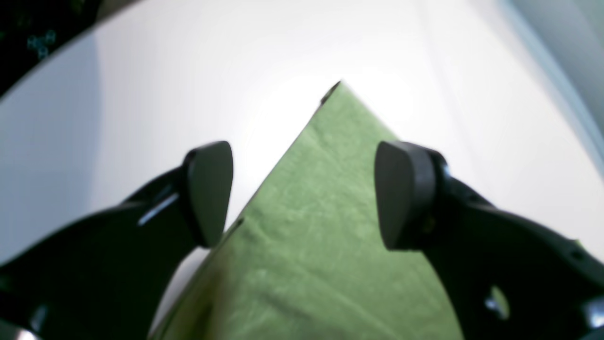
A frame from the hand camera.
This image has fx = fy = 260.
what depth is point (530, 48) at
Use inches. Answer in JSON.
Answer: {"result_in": 19.8}
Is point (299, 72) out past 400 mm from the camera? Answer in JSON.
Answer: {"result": false}
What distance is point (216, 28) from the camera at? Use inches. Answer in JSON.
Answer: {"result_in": 10.7}
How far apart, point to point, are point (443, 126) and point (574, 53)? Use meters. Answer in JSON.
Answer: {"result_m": 0.393}
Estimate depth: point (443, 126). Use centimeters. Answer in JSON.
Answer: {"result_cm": 35.9}
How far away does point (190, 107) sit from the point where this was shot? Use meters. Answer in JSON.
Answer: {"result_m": 0.239}
